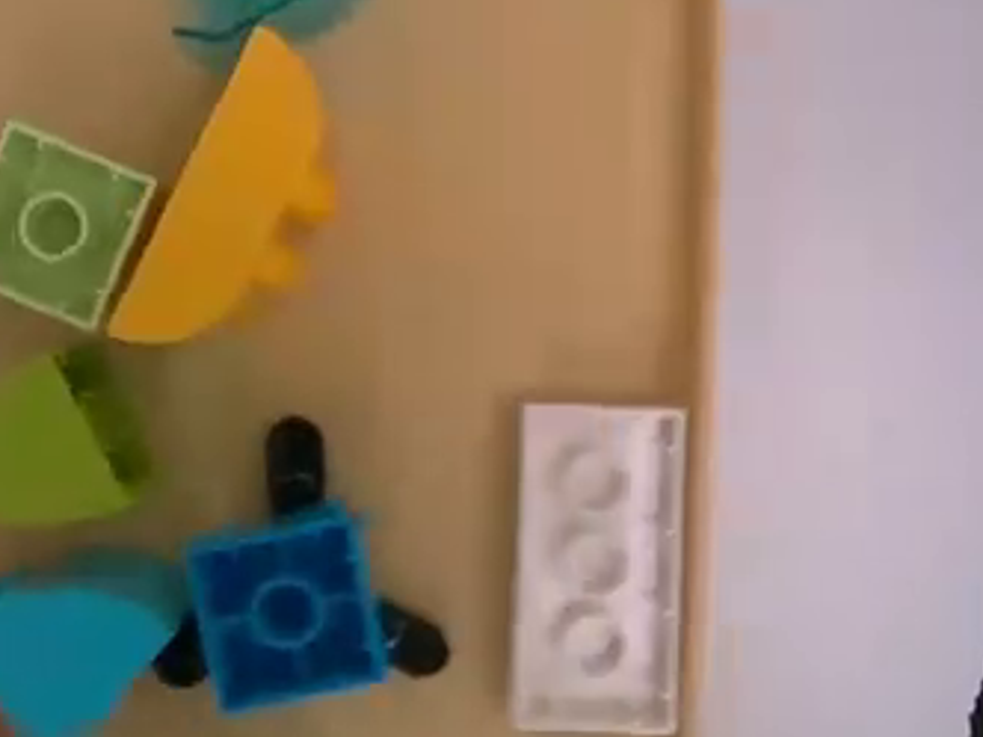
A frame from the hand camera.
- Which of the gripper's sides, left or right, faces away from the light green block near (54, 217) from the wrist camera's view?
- right
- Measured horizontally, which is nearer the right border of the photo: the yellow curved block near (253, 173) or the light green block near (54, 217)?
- the yellow curved block
